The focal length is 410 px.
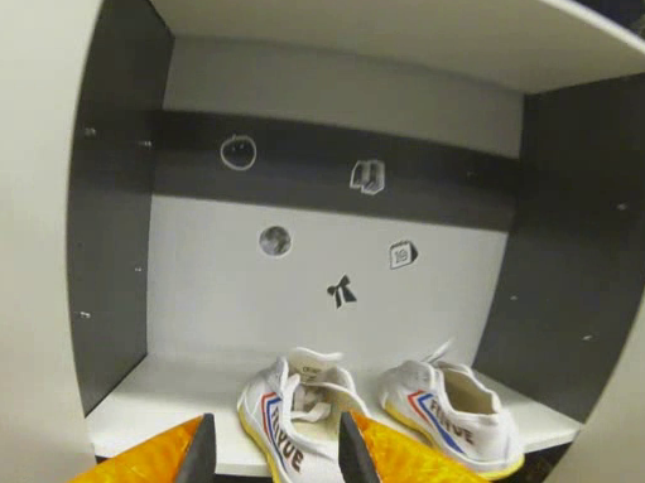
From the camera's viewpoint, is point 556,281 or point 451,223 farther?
point 451,223

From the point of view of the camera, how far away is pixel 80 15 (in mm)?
150

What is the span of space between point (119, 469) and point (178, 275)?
36.1 cm

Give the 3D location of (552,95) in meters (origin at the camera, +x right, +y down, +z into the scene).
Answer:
(0.281, -0.200, 0.402)

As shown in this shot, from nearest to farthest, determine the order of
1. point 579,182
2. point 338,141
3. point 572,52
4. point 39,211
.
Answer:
point 39,211
point 572,52
point 579,182
point 338,141

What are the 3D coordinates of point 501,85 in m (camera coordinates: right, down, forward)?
(0.230, -0.224, 0.442)

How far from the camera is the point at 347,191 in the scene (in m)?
0.451

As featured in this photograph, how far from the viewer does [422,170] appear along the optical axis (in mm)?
463

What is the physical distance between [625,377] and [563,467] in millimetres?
122

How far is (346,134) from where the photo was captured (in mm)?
440

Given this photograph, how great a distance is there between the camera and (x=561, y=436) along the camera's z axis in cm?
28.0

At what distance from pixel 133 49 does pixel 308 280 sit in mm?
329

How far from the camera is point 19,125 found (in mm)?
129

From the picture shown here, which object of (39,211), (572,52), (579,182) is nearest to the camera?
(39,211)

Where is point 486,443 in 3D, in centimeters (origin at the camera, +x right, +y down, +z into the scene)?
(10.6, 14.3, 21.0)

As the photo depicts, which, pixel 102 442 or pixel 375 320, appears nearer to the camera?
pixel 102 442

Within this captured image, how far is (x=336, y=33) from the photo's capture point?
36.8cm

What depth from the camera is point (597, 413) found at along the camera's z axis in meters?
0.268

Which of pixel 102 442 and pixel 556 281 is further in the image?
pixel 556 281

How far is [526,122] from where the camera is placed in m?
0.458

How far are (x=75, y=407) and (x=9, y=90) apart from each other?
0.211m

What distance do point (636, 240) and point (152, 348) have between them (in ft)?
1.744

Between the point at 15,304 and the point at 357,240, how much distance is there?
0.369 m
